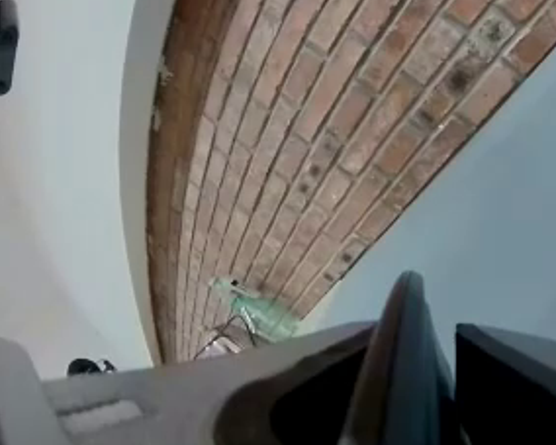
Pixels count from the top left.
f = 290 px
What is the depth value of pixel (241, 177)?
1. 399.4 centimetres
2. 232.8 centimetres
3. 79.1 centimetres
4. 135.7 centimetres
3
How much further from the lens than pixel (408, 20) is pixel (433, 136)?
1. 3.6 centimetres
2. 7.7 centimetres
2
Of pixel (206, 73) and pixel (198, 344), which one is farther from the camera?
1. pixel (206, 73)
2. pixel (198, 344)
2
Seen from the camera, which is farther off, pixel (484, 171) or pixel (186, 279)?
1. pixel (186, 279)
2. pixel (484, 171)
1
